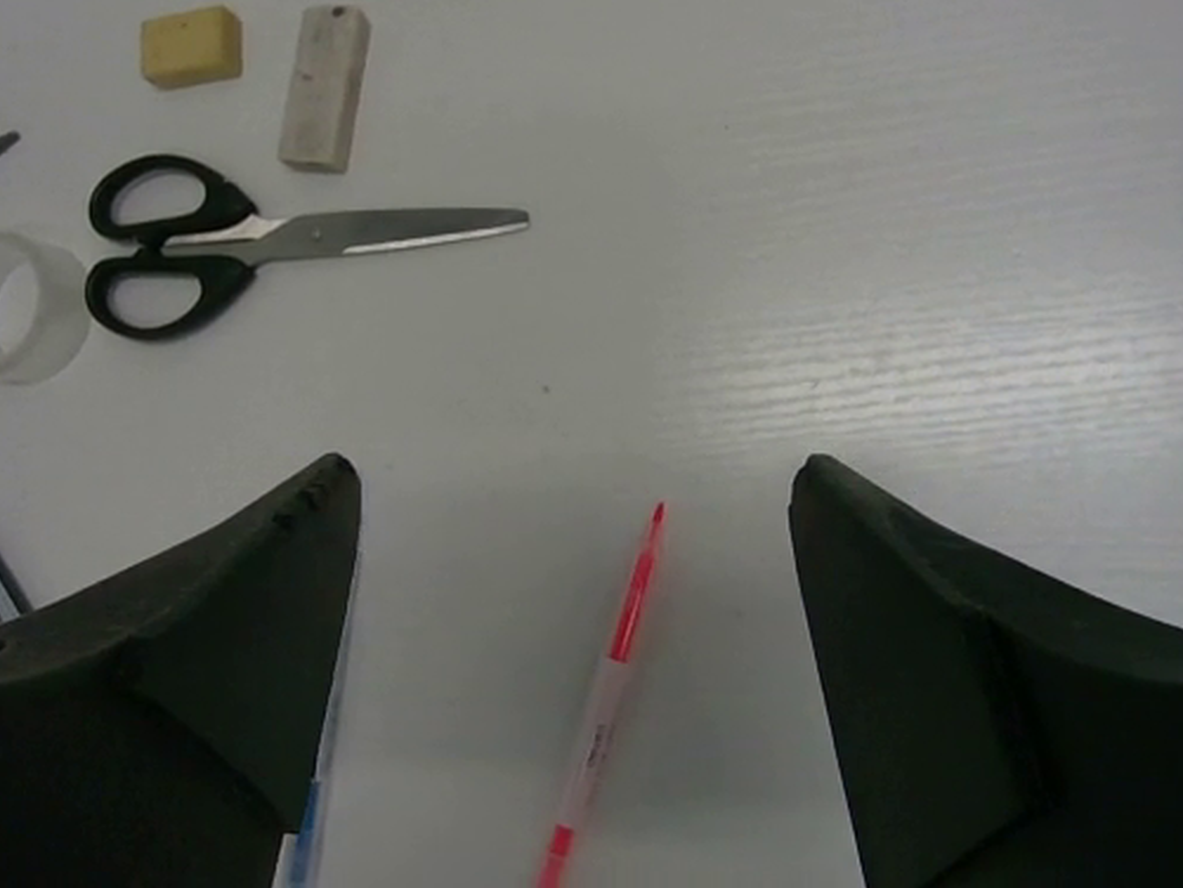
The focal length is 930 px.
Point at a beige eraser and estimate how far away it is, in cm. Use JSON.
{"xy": [334, 29], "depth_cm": 30.4}
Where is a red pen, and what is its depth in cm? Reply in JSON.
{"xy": [612, 676], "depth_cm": 26.2}
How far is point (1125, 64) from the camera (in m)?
0.253
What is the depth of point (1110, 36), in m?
0.255
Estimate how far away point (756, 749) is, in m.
0.253
